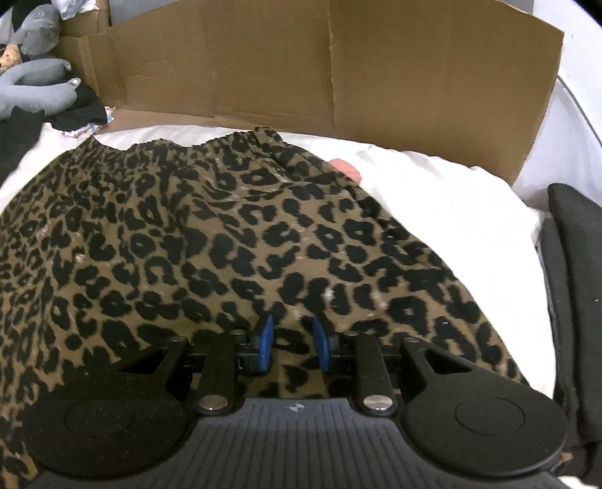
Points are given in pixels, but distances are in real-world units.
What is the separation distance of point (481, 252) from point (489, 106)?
0.141 m

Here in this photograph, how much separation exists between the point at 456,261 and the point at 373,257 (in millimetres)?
65

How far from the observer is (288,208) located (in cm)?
19.3

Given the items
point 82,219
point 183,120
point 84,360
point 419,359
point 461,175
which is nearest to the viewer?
point 419,359

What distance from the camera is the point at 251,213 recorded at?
0.188 metres

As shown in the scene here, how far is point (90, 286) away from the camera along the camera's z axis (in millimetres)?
150

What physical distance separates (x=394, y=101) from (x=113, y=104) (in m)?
0.618

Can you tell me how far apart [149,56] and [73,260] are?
40.6cm

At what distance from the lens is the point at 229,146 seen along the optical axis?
0.829 ft

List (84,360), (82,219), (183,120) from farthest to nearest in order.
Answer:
(183,120) > (82,219) > (84,360)

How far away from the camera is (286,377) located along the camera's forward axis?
5.14 inches

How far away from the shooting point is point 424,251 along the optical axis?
0.172 m

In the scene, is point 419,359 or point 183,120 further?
point 183,120

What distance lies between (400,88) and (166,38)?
1.191 ft

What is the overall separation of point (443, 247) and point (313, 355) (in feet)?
0.403

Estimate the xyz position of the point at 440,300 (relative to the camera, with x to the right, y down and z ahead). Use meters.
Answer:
(0.082, 0.025, 0.150)

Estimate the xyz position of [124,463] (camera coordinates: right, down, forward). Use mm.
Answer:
(-33, 38, 34)

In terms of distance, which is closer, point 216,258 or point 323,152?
point 216,258

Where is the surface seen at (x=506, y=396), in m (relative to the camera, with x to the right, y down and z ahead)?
(0.051, 0.034, 0.049)

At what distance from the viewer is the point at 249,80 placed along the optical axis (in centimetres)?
29.4

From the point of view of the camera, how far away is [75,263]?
0.156 metres

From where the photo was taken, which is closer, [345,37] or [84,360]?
[84,360]

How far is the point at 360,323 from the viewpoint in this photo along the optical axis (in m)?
0.148
